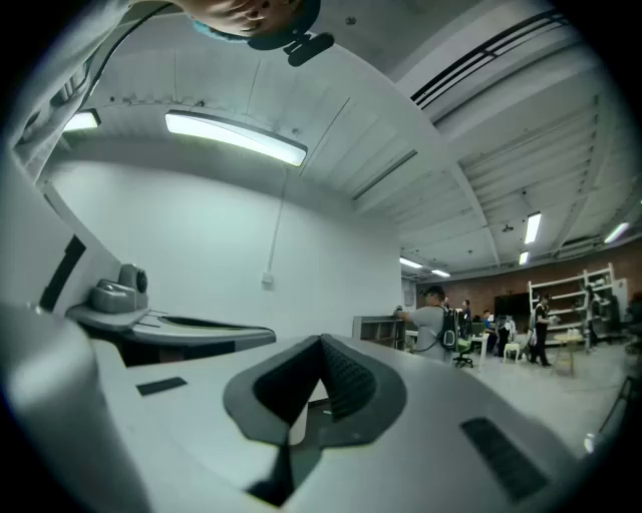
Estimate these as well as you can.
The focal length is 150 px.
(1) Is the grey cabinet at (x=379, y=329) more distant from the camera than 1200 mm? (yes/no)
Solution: yes
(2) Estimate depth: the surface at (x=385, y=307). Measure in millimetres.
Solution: about 1955 mm
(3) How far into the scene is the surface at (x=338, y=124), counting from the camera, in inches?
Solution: about 41.1 in
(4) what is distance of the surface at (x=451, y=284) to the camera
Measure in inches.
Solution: about 158.8 in
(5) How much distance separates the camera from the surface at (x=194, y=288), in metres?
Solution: about 1.009 m
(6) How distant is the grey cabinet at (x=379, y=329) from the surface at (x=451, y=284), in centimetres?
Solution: about 427.7 cm
